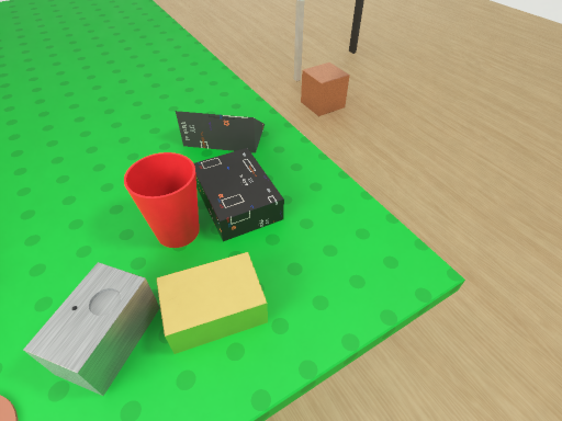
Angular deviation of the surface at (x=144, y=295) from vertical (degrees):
0
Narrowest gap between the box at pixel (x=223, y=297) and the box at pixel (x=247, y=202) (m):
0.062
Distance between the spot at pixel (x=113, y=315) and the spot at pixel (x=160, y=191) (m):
0.190
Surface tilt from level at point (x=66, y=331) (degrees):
0
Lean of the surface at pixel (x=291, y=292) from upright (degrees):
90
